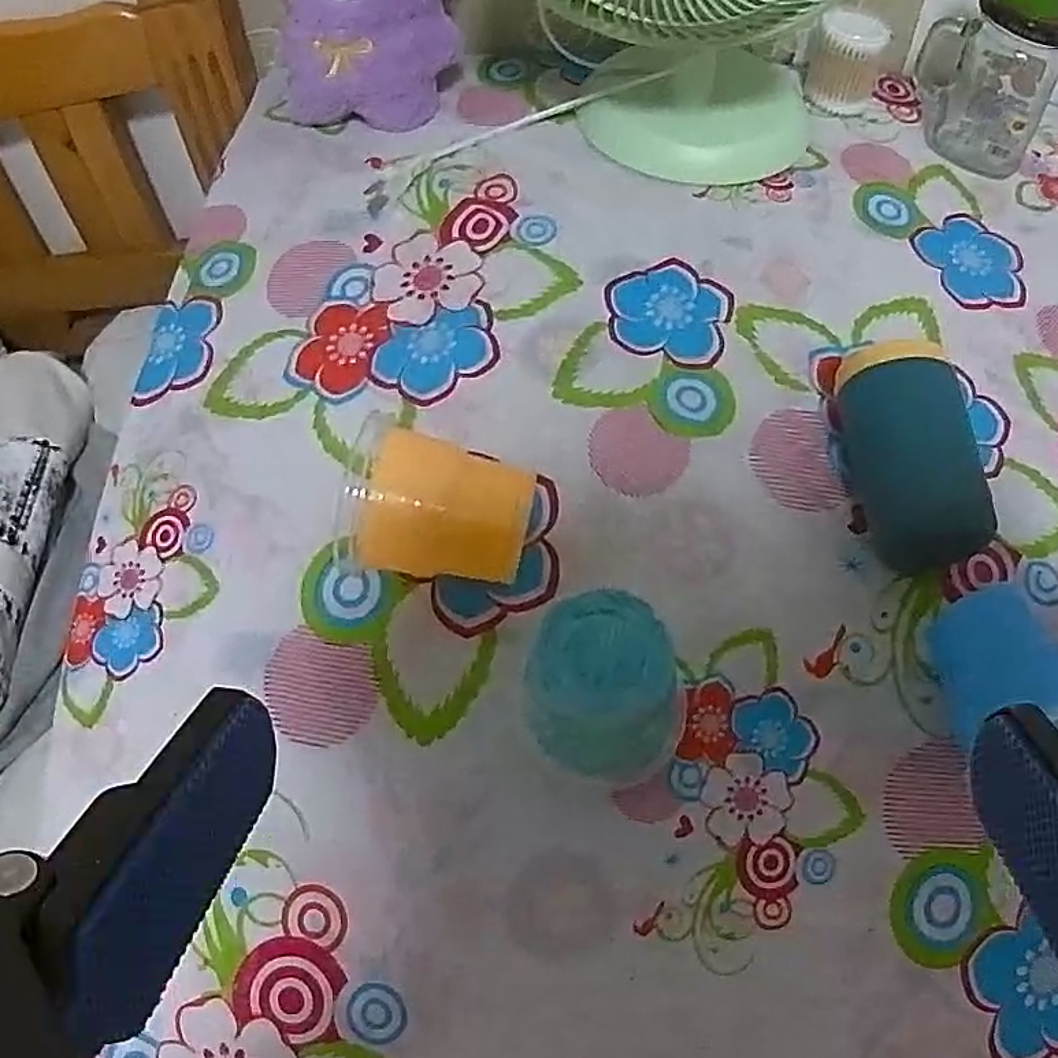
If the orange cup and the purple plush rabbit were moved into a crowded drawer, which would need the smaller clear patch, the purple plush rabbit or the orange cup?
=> The orange cup
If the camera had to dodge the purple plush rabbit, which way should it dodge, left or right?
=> Right
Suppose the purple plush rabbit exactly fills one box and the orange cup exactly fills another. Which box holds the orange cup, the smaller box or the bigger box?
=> The smaller box
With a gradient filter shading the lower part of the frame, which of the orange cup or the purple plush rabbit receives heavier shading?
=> The orange cup
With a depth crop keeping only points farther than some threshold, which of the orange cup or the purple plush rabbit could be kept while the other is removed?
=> The purple plush rabbit
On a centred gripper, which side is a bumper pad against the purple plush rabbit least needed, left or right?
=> Right
